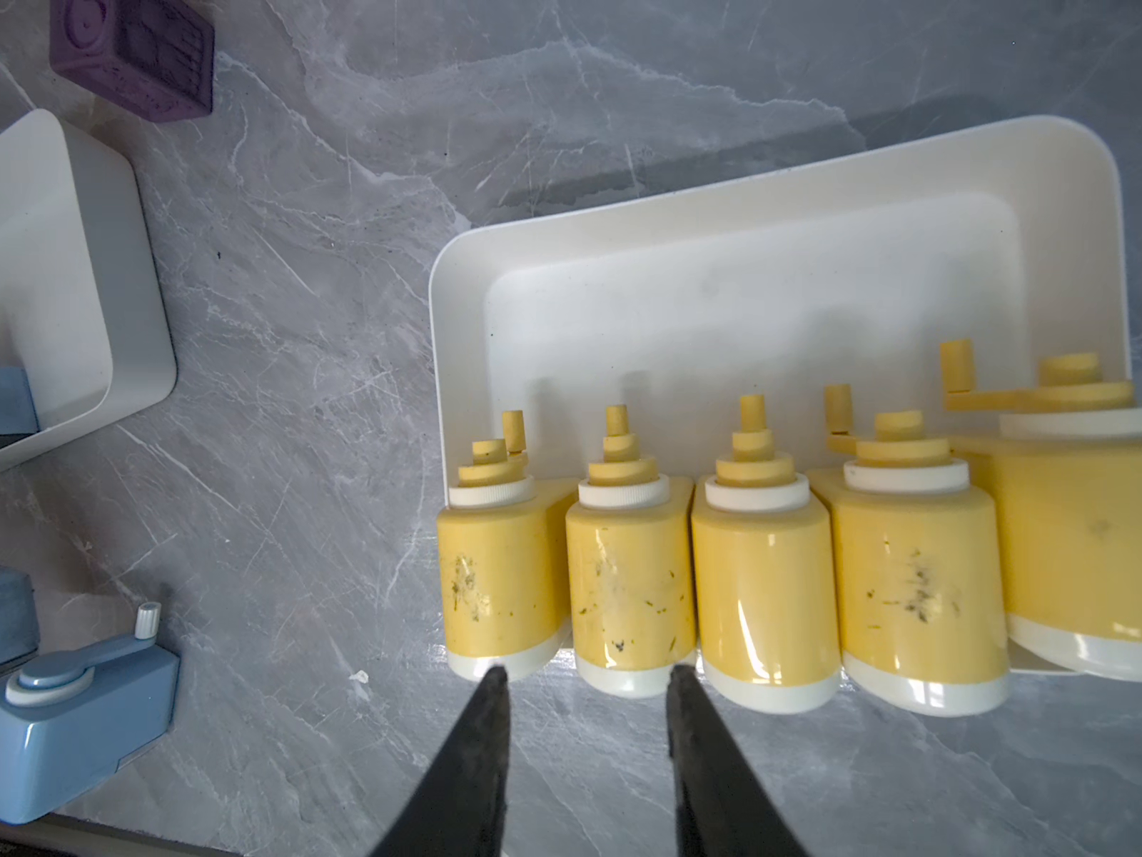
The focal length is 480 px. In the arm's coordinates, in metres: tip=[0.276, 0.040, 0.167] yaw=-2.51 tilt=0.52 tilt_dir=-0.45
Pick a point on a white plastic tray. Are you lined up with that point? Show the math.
White plastic tray: pixel (778, 283)
Going straight down, the gripper lands at: (647, 577)
Error right in the picture: about 0.049 m
Error up in the picture: about 0.110 m
Picture right, in the arm's axes = (cos(yaw), sin(yaw)) = (cos(-2.51), sin(-2.51)) = (-0.807, -0.590)
Picture up, in the arm's axes = (-sin(yaw), cos(yaw)) = (0.590, -0.807)
Move = error right * picture right + error up * picture up = 0.049 * (-0.807, -0.590) + 0.110 * (0.590, -0.807) = (0.025, -0.118) m
New position = tip + move = (0.276, 0.040) + (0.025, -0.118) = (0.301, -0.078) m
Distance to move = sqrt(0.025^2 + (-0.118)^2) = 0.121 m
Lined up (within 0.02 m)? 0.121 >= 0.02, so no
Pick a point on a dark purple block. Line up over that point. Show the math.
Dark purple block: pixel (135, 48)
Going straight down, the gripper lands at: (647, 577)
Error right in the picture: about -0.312 m
Error up in the picture: about 0.251 m
Picture right, in the arm's axes = (cos(yaw), sin(yaw)) = (cos(-2.51), sin(-2.51)) = (-0.807, -0.590)
Picture up, in the arm's axes = (-sin(yaw), cos(yaw)) = (0.590, -0.807)
Move = error right * picture right + error up * picture up = -0.312 * (-0.807, -0.590) + 0.251 * (0.590, -0.807) = (0.400, -0.018) m
New position = tip + move = (0.276, 0.040) + (0.400, -0.018) = (0.676, 0.022) m
Distance to move = sqrt(0.400^2 + (-0.018)^2) = 0.400 m
Lined up already (within 0.02 m)? 0.400 >= 0.02, so no
